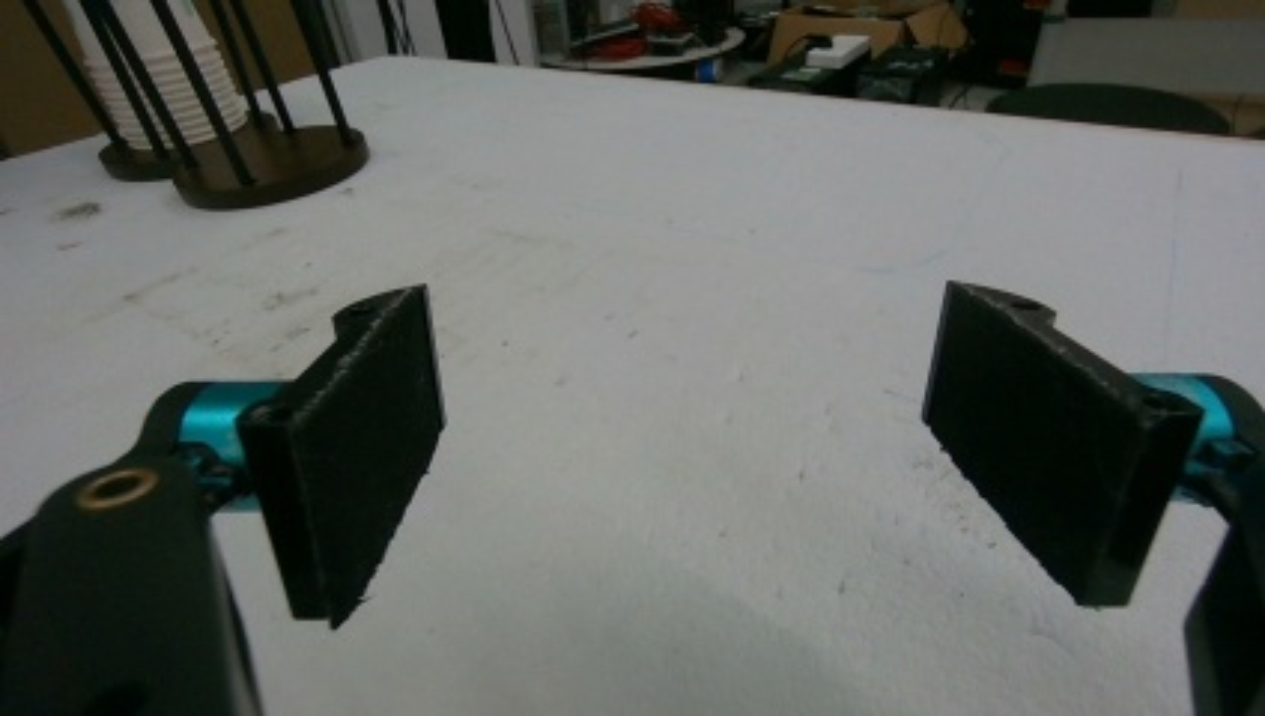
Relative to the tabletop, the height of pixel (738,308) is 0mm.
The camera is 129mm above the tabletop.
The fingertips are 55mm off the tabletop.
